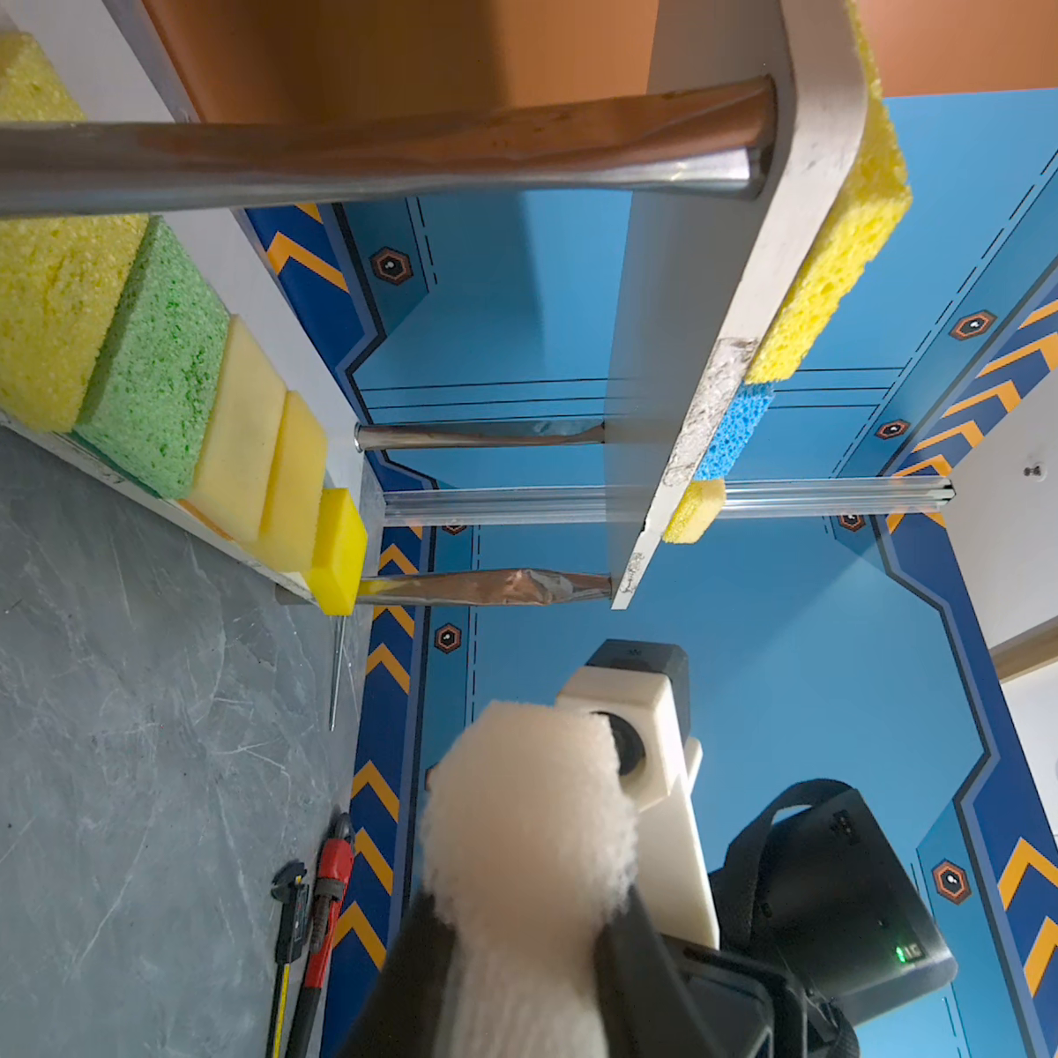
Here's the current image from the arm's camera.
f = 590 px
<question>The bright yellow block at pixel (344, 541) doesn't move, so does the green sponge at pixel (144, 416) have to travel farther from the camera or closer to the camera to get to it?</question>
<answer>Farther</answer>
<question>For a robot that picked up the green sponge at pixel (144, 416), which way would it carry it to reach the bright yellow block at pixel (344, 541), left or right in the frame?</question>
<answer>Right</answer>
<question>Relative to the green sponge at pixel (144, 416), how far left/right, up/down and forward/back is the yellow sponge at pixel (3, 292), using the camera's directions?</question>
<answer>0.007m left, then 0.031m up, then 0.068m back</answer>
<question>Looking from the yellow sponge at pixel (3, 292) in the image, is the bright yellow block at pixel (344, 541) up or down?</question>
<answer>Down</answer>
